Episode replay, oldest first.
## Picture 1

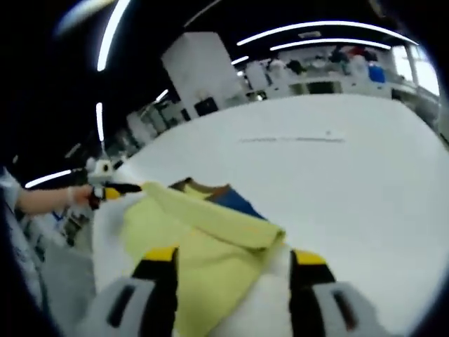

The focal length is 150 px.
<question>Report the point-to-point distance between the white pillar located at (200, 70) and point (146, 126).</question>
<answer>Approximately 381.7 cm.</answer>
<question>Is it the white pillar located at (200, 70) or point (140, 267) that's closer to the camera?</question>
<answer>Point (140, 267), by the look of it.</answer>
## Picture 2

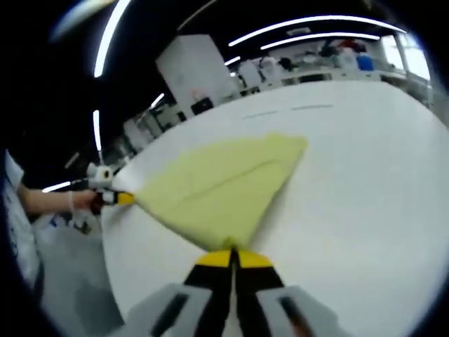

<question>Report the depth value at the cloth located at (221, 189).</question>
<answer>It's roughly 18.5 cm from the lens.</answer>
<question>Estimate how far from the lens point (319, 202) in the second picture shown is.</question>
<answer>That's 12.4 cm.</answer>
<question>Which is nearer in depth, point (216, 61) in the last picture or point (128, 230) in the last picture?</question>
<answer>That's point (128, 230) in the last picture.</answer>
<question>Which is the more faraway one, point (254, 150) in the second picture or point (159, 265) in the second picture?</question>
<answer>I think point (254, 150) in the second picture.</answer>
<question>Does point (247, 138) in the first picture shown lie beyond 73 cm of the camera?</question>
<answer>nope</answer>
